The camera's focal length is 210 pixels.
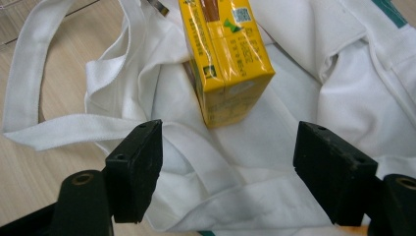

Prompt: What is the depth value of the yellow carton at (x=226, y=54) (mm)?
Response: Approx. 115 mm.

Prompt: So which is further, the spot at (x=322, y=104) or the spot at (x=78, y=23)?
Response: The spot at (x=78, y=23).

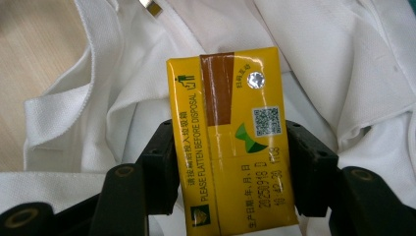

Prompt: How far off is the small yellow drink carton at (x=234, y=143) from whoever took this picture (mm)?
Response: Approx. 73 mm.

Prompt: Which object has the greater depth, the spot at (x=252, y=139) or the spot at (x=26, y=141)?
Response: The spot at (x=26, y=141).

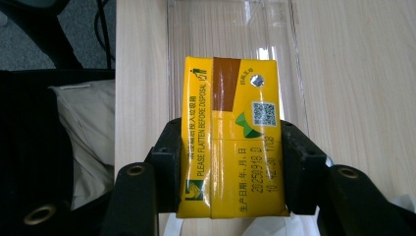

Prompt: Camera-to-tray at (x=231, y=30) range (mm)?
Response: Approx. 339 mm.

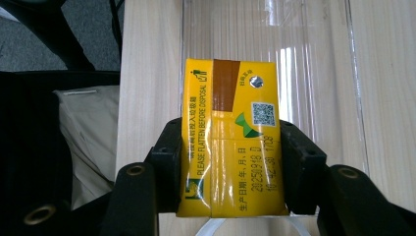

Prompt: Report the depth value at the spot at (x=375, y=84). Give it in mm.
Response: Approx. 270 mm.

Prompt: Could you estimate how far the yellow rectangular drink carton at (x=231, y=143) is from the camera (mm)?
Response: Approx. 82 mm.

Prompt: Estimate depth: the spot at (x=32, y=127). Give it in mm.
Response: Approx. 296 mm.

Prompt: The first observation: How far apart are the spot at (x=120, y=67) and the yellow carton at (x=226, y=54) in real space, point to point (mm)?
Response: Approx. 93 mm.

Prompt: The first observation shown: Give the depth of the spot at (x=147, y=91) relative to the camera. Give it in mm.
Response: Approx. 200 mm.

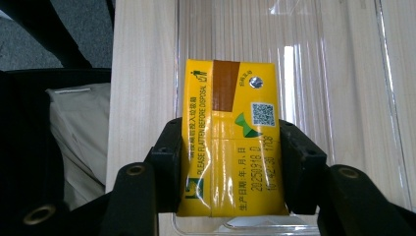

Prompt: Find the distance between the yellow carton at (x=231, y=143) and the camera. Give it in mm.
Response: Approx. 70 mm.

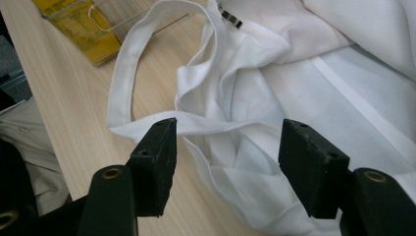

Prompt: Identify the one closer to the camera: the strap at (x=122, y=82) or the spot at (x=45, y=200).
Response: The strap at (x=122, y=82).

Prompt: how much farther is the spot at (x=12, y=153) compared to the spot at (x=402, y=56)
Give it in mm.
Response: Approx. 115 mm.

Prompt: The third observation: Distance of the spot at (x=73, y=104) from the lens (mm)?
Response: Approx. 373 mm.

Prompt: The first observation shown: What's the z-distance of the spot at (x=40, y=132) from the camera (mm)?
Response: Approx. 158 mm.

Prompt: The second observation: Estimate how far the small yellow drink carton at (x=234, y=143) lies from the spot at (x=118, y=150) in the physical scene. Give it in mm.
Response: Approx. 112 mm.

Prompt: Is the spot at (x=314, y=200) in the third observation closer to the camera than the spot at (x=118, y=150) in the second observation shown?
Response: Yes.

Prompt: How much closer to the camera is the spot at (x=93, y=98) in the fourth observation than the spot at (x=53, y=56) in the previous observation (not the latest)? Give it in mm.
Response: 544 mm.

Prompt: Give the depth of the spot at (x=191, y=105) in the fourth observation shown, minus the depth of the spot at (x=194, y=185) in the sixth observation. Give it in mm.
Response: -111 mm.

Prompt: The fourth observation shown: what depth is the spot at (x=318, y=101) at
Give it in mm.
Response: Approx. 262 mm.

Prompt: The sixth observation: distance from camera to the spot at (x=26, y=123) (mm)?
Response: Approx. 342 mm.

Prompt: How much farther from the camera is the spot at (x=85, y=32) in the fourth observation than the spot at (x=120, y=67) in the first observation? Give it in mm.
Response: 763 mm.

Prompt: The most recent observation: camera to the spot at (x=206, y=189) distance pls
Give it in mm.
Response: Approx. 194 mm.

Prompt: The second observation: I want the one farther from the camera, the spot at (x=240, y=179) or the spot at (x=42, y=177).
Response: The spot at (x=42, y=177).

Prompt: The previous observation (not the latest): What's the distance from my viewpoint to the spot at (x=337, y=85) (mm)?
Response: Approx. 233 mm.

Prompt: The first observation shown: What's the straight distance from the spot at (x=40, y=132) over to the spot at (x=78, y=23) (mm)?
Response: Approx. 140 mm.

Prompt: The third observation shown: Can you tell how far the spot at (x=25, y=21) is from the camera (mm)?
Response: Approx. 360 mm.

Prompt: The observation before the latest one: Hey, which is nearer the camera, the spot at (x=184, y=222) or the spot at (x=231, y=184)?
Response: The spot at (x=231, y=184).

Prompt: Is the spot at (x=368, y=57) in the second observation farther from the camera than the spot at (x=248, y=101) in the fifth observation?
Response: Yes.

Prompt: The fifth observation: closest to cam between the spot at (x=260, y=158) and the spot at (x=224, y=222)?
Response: The spot at (x=260, y=158).

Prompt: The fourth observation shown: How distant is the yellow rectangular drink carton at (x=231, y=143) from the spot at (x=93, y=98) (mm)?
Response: Approx. 332 mm.

